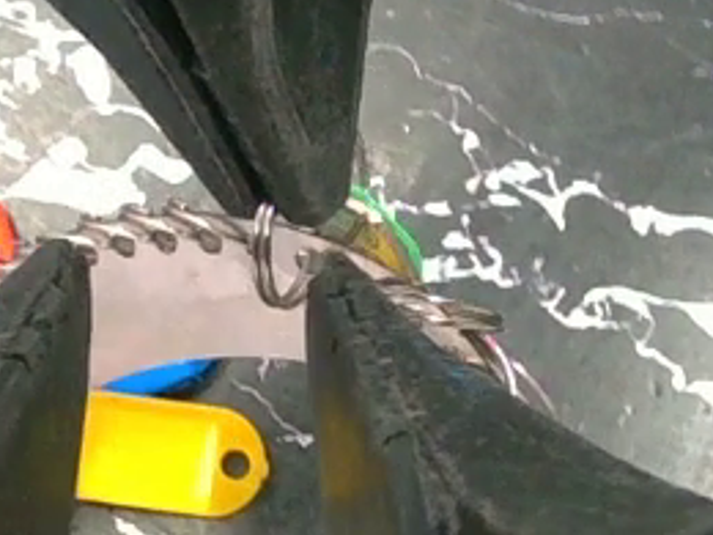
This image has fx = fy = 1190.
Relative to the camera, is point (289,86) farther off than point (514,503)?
yes
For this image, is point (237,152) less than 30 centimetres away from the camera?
yes
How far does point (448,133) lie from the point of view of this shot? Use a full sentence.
In camera coordinates, point (448,133) has a depth of 27.5 centimetres.
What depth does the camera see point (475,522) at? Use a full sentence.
Point (475,522) lies at roughly 6.5 centimetres from the camera.
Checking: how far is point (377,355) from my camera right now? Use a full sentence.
The depth of point (377,355) is 10.4 centimetres.
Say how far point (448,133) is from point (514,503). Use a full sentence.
Measured point to point, point (448,133) and point (514,503) are 20.8 centimetres apart.
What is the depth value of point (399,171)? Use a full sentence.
From where the picture was taken, point (399,171) is about 27.3 centimetres away.
